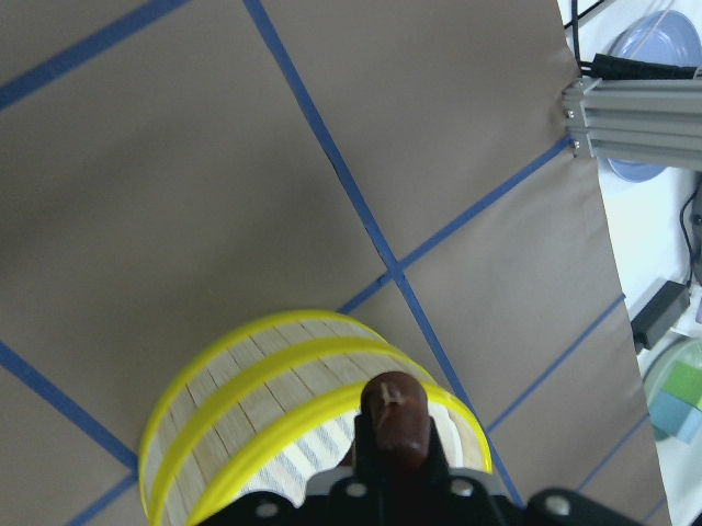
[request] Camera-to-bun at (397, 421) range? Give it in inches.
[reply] The picture puts the bun at (397, 421) at a depth of 5.6 inches.
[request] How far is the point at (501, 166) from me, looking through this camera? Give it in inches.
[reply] The point at (501, 166) is at a depth of 17.4 inches.
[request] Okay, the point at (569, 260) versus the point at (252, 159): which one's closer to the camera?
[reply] From the camera's viewpoint, the closer of the point at (569, 260) and the point at (252, 159) is the point at (252, 159).
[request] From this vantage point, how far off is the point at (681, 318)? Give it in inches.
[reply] The point at (681, 318) has a depth from the camera of 31.8 inches.
